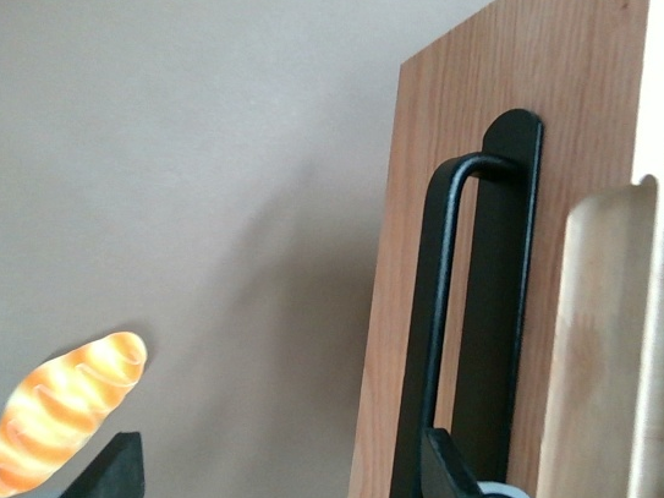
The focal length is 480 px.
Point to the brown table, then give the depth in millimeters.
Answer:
(164, 122), 381 millimeters

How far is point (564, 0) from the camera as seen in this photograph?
185 millimetres

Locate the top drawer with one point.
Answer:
(409, 257)

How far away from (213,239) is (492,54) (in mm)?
259

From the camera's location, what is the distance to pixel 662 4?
0.511 feet

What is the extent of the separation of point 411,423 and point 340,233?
0.281 m

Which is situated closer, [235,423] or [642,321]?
[642,321]

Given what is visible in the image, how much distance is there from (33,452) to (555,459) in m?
0.348

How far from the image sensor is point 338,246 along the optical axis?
0.441 metres

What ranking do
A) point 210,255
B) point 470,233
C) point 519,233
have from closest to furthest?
point 519,233 → point 470,233 → point 210,255

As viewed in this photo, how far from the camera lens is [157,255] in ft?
1.241

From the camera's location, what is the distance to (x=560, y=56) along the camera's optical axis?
0.601 feet

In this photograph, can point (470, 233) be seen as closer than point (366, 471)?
Yes

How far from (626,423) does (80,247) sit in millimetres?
357

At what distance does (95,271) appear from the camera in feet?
1.181

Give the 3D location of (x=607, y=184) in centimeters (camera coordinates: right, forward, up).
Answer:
(9.0, 15.8, 2.1)

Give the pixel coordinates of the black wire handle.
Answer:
[424, 365]

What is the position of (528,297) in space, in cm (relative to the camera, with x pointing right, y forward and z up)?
(7.3, 17.9, -1.8)

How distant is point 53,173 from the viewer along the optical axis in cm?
34.9

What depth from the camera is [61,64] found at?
352 mm

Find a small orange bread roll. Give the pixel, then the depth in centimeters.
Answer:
(60, 409), 33.5 centimeters
